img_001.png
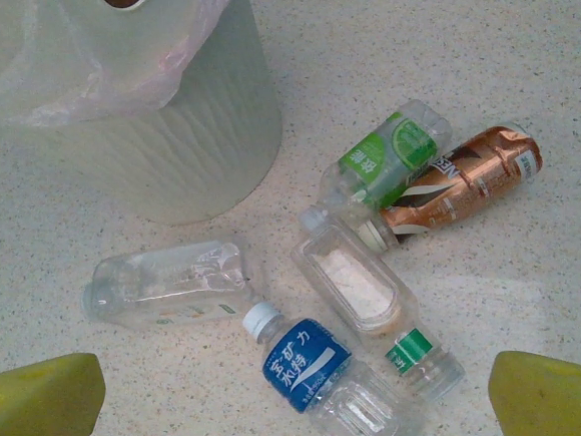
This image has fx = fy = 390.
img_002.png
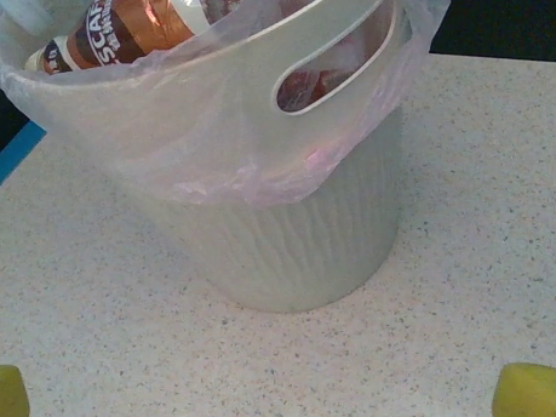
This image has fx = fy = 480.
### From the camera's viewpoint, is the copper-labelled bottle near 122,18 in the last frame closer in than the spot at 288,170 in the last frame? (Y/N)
Y

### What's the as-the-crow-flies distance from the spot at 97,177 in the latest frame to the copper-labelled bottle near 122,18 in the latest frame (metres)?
0.463

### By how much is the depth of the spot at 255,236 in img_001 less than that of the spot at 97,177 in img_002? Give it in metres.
0.233

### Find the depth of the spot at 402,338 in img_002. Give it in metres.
0.414

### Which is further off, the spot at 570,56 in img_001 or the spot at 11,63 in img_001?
spot at 570,56 in img_001

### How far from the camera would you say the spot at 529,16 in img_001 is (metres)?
0.446

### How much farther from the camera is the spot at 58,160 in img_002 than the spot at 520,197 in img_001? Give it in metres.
0.324

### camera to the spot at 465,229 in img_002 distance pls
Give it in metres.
0.461

